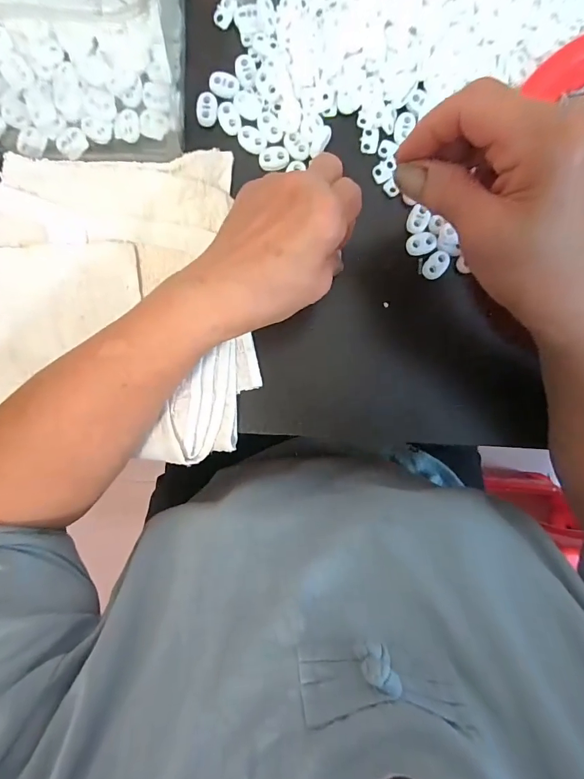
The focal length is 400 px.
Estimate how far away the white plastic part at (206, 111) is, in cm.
29.1
